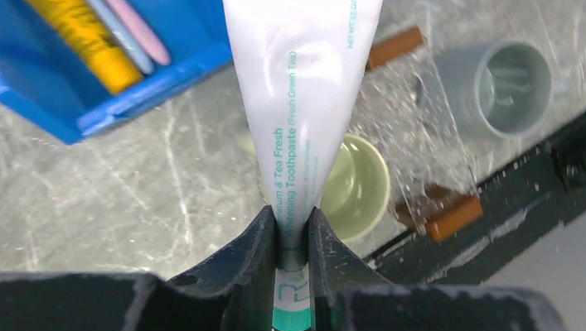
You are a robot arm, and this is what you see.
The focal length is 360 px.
(1) Work out how far the surface at [108, 227] is from the camera's viewpoint.
A) 17.8 cm
B) 33.3 cm
Solution: B)
(2) does the surface at [175, 50] exceed 20 cm in distance from the camera
A) No
B) Yes
Solution: B)
(3) Calculate the distance from the surface at [504, 254] to the surface at [164, 17].
A) 23.5 cm
B) 47.4 cm
Solution: B)
(4) Find how much deeper the surface at [164, 17] is than the surface at [234, 281] in this image.
A) 16.7 cm
B) 24.6 cm
Solution: B)
(5) Give me the range from the camera to the surface at [504, 254].
A) 7.2 cm
B) 13.3 cm
C) 24.3 cm
D) 44.6 cm
Solution: D)
(6) How far away from the viewer does the surface at [31, 55] sit?
A) 26.8 cm
B) 41.9 cm
C) 17.2 cm
Solution: A)
(7) Report the point-to-point distance between the surface at [175, 50] and the surface at [234, 281].
A) 29.6 cm
B) 16.2 cm
Solution: A)
